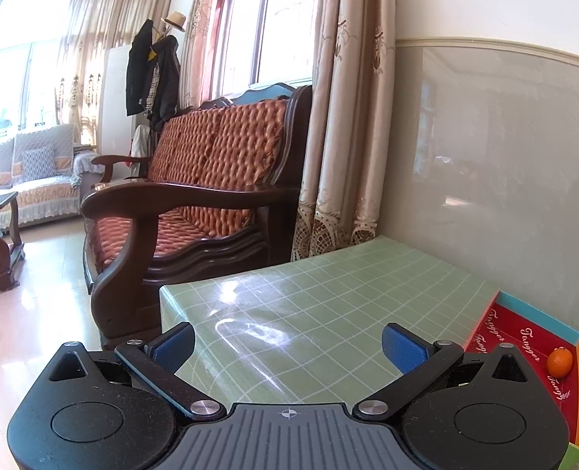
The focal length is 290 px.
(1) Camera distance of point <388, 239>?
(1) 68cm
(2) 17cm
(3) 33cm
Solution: 1
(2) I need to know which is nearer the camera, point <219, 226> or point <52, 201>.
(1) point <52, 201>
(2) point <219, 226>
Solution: 2
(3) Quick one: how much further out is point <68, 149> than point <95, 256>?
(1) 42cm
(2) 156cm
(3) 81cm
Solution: 2
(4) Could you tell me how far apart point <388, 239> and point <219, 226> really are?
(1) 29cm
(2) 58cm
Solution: 2
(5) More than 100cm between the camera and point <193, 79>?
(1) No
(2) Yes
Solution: 2
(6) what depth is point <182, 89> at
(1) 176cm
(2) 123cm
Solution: 1
